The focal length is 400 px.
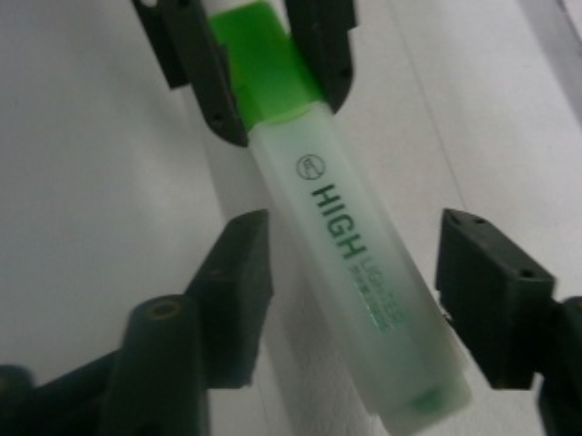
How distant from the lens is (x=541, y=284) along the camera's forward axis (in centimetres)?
6.3

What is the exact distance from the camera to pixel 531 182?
162 mm

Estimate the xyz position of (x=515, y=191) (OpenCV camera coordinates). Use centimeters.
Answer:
(9.5, -1.1, 15.9)

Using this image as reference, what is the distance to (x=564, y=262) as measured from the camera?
0.154m

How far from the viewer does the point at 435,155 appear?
0.157m

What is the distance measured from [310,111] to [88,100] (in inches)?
3.23

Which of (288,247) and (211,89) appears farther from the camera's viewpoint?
(288,247)

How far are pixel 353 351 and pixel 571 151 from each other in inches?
6.14

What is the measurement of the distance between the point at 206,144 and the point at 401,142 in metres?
0.076

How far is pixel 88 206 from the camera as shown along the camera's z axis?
0.131 metres

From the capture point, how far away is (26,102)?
0.448ft

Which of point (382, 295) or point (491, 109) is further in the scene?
point (491, 109)

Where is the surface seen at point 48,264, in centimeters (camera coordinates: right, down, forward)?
(-7.3, 1.4, 12.4)

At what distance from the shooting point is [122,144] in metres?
0.138

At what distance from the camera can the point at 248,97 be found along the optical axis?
113mm

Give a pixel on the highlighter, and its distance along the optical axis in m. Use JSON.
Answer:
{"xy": [344, 237], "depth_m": 0.096}

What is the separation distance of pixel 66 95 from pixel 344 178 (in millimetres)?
103

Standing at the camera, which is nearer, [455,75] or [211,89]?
[211,89]
